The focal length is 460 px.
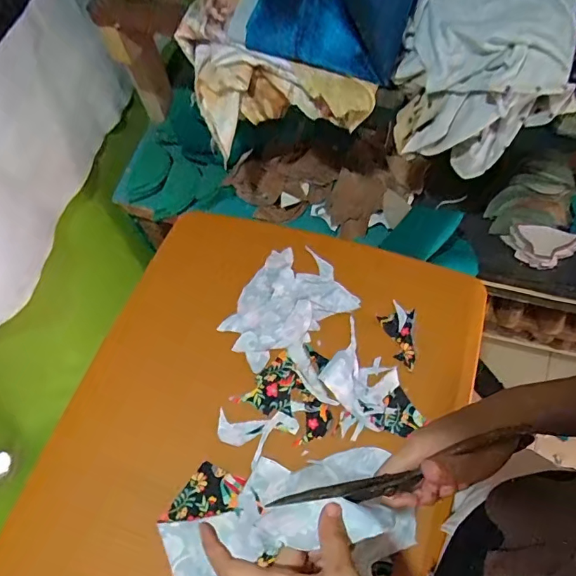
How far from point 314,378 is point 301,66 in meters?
0.369

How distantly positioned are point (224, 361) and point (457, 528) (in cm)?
41.9

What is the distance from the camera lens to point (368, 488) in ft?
0.995

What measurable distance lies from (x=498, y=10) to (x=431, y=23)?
7.1 cm

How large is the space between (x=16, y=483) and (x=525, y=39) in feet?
3.337

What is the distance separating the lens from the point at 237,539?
47.6 cm

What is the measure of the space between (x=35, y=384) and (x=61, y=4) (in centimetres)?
63.1

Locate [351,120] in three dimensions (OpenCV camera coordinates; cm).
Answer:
(8.1, -19.6, 60.7)

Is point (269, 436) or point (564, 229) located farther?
point (564, 229)

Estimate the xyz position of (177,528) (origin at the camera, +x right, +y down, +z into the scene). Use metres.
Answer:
(-0.121, 0.266, 0.471)

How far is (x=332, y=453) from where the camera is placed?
512 millimetres

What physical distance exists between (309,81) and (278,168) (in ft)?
0.859

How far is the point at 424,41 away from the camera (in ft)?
1.841

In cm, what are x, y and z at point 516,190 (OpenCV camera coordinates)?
(36.6, -14.6, 75.0)

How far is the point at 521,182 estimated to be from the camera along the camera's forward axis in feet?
2.455

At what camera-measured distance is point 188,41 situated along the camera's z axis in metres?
0.631

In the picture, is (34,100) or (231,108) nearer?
(231,108)

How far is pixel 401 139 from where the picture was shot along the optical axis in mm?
618

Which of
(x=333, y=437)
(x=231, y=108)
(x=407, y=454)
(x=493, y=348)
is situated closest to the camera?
(x=407, y=454)

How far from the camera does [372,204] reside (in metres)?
0.810

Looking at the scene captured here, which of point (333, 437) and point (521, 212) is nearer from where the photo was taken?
point (333, 437)

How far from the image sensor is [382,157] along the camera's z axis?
2.711 ft

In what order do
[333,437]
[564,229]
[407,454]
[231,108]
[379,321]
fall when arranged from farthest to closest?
[564,229] → [231,108] → [379,321] → [333,437] → [407,454]
